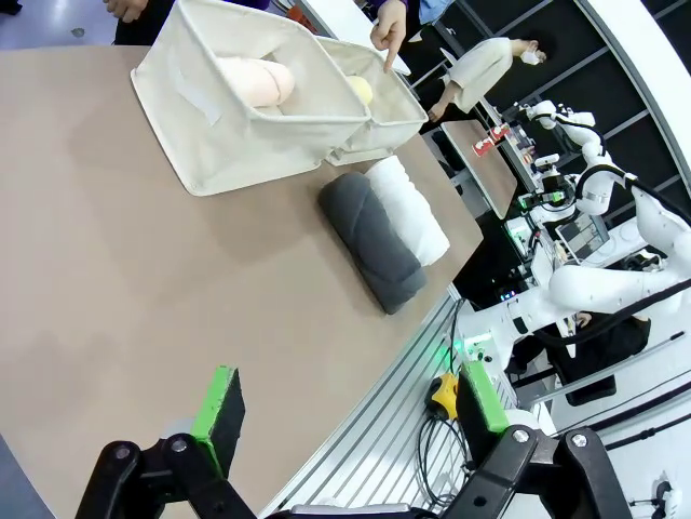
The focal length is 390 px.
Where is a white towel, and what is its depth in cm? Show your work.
Location: (410, 209)
Edge pixels: (376, 163), (438, 258)
Size in the image = sqrt((438 - 376)^2 + (258 - 163)^2) = 113 px
Actual size ≈ 20.5 cm
Depth = focal length * actual size / size in the image = 390 * 20.5 / 113 = 70.8 cm
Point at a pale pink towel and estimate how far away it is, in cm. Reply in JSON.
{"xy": [257, 81], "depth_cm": 52.2}
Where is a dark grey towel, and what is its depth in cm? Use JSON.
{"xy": [375, 241], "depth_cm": 56.5}
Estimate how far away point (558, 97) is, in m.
3.66
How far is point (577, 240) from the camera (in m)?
2.44
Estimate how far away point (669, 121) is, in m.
2.81
